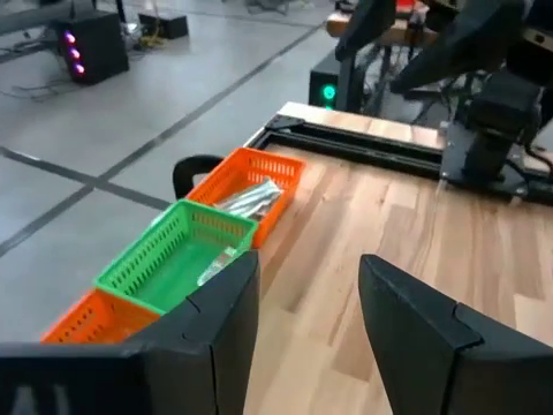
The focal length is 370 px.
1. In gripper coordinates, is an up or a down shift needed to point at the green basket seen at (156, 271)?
down
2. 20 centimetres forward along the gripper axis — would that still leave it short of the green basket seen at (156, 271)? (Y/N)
Y
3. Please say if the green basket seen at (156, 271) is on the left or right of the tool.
left
